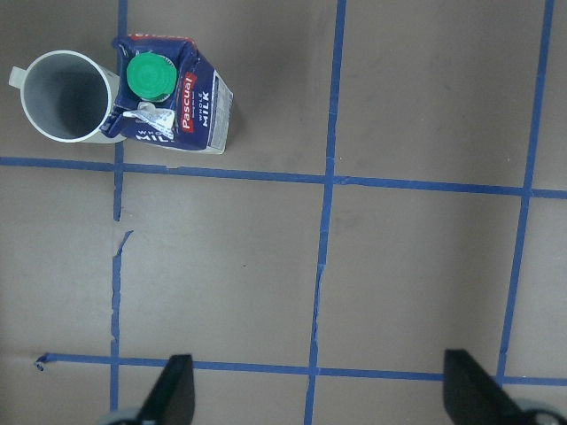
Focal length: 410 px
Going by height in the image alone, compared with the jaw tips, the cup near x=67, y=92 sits higher.
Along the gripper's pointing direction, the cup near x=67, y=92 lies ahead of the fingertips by 0.297 m.
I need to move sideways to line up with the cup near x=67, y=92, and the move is 0.245 m to the left.
